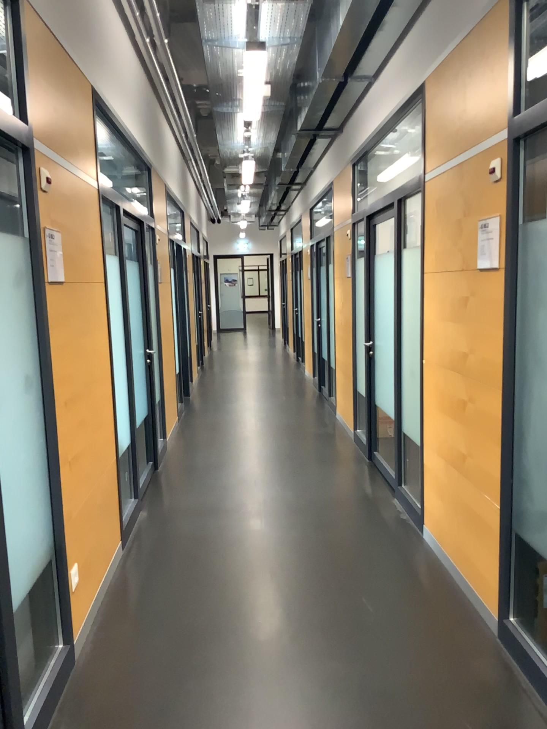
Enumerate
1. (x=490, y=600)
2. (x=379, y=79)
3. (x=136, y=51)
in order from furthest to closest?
(x=136, y=51) > (x=379, y=79) > (x=490, y=600)

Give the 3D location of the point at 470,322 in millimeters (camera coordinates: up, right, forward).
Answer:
(163, 930, 2846)

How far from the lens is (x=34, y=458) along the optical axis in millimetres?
2180

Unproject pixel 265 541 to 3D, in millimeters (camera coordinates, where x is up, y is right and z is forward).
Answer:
(-1107, -44, 3629)

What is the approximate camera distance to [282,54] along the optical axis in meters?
4.50

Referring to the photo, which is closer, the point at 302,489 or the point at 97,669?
the point at 97,669

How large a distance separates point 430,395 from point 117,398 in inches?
69.7

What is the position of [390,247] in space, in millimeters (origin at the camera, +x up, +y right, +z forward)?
(835, 906, 4645)

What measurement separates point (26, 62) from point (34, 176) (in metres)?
0.42

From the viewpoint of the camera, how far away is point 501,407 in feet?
8.09

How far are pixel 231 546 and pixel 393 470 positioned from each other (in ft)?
5.35

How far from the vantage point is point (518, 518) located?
2.42m

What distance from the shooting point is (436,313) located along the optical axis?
315cm

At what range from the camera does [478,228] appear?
2.65 meters

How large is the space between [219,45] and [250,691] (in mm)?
4004

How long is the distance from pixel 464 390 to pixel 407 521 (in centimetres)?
127

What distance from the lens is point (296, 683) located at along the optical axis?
2.35m

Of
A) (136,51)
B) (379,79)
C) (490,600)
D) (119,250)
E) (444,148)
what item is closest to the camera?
(490,600)

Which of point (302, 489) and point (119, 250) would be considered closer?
point (119, 250)

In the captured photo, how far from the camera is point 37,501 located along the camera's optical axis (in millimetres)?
2197

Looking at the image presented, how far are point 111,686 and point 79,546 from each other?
1.96ft

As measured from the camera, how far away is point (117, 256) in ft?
12.3

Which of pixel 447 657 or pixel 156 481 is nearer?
pixel 447 657
